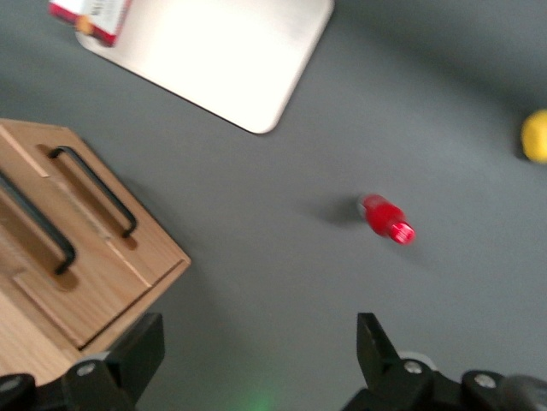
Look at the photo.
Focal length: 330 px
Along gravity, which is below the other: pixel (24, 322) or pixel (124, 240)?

Pixel (124, 240) is lower.

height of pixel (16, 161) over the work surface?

It's 0.189m up.

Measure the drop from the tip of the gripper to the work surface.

The drop is 0.462m.

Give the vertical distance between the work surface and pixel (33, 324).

Its height is 0.337m.

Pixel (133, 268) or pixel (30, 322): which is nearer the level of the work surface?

Pixel (133, 268) is lower.

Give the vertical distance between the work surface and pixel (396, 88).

Its height is 0.000m.

